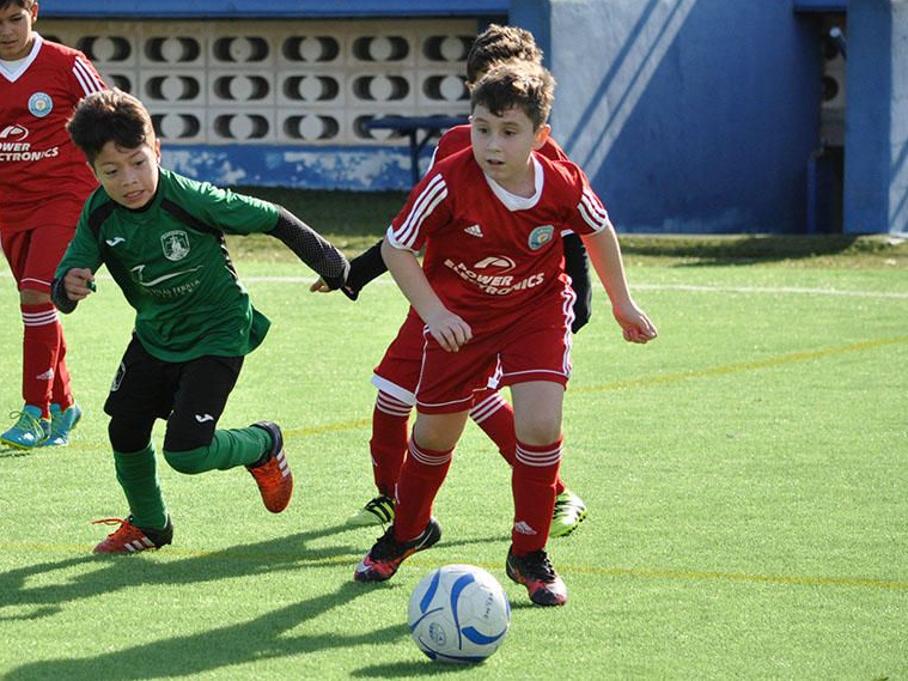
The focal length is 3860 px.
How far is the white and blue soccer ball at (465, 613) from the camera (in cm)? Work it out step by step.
Opposite edges: (407, 613), (510, 613)
Actual span ≈ 25.1 cm
Apparent span = 510 - 407 = 103 px
Distance = focal length × actual span / apparent span = 3860 × 25.1 / 103 = 940.6 cm
